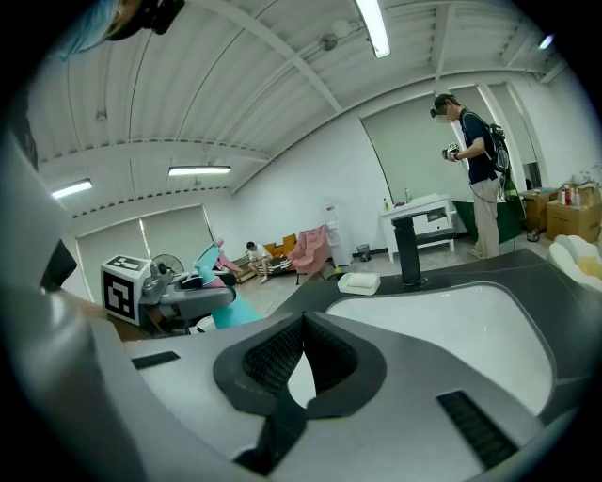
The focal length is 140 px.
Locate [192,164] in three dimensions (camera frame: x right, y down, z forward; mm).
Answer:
(-2232, -1596, 2195)

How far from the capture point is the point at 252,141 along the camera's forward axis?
240.5 cm

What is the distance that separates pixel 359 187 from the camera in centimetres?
240.9

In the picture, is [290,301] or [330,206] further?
[330,206]

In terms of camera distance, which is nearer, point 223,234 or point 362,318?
point 362,318

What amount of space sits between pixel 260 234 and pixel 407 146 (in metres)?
4.083

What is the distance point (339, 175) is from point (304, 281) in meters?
2.111

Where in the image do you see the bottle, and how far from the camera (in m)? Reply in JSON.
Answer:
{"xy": [230, 311], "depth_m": 0.190}

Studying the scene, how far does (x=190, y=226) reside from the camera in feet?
10.578

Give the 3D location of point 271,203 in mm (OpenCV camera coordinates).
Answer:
(-834, -1036, 3557)

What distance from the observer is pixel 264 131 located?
2.231 metres

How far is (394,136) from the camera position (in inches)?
73.49

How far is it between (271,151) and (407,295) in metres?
3.601

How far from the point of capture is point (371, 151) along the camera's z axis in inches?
83.49

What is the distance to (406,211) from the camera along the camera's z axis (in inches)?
67.91

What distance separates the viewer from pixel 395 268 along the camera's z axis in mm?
1818

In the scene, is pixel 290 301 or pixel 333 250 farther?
pixel 333 250

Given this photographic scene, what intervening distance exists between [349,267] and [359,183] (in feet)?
5.134
